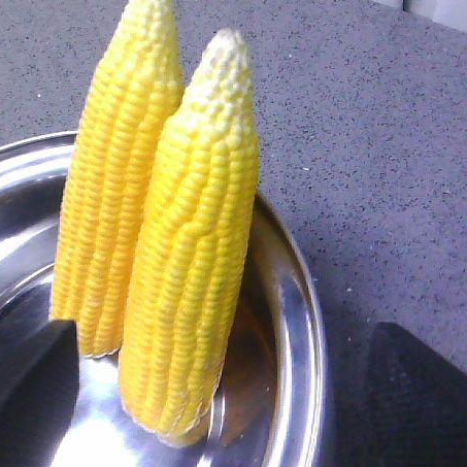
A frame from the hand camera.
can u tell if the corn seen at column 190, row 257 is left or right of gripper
left

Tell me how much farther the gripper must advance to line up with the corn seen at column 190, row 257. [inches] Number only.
3

